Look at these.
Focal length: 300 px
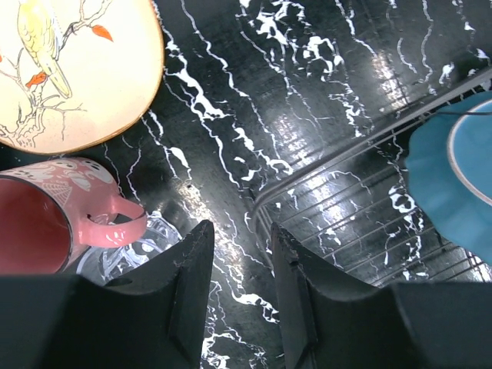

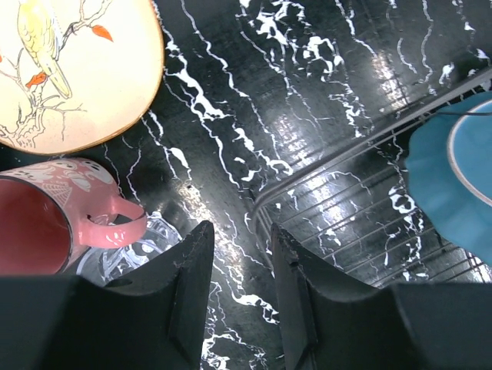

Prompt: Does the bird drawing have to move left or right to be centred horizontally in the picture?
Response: right

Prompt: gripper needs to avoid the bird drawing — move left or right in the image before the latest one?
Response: right

